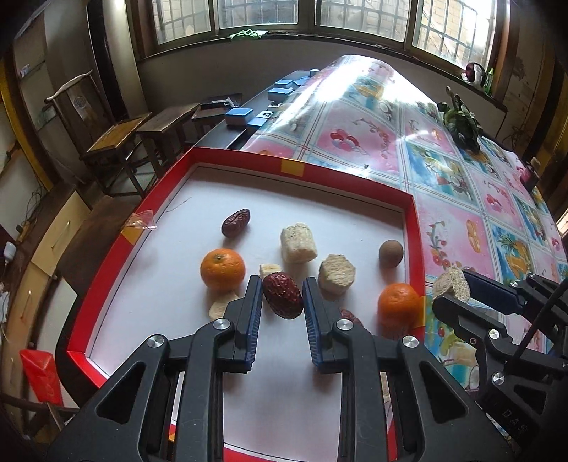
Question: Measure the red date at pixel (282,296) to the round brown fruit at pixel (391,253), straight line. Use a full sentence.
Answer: A string stretched from the red date at pixel (282,296) to the round brown fruit at pixel (391,253) would measure 4.4 inches.

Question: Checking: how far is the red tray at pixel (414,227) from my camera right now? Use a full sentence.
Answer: In camera coordinates, the red tray at pixel (414,227) has a depth of 7.4 inches.

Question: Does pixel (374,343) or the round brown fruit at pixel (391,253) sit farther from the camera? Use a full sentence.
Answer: Between pixel (374,343) and the round brown fruit at pixel (391,253), the one lying at greater depth is the round brown fruit at pixel (391,253).

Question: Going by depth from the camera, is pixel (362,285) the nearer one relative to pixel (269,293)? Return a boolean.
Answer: False

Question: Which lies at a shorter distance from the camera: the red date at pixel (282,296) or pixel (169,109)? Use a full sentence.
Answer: Of the red date at pixel (282,296) and pixel (169,109), nearest the camera position is the red date at pixel (282,296).

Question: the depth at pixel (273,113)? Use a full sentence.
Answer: Along the camera's viewing axis, pixel (273,113) is 12.7 inches out.

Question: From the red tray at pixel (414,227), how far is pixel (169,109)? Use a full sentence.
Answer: Pixel (169,109) lies at a distance from the red tray at pixel (414,227) of about 58.0 inches.

